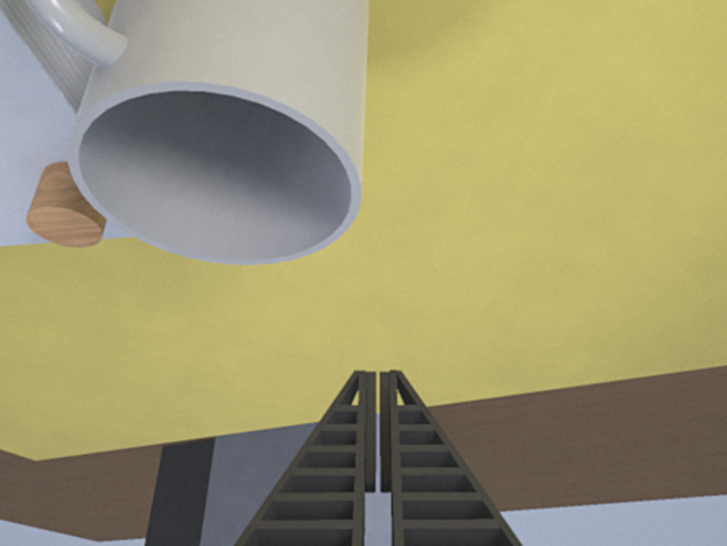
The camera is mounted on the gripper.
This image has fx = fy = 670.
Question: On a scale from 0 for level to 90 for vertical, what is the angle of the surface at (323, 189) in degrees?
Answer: 90

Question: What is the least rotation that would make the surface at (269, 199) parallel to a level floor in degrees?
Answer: 90

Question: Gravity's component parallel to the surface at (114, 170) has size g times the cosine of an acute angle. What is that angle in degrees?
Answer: 0

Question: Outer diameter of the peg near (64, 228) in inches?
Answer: 1

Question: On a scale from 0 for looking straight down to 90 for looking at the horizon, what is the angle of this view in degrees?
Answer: 59

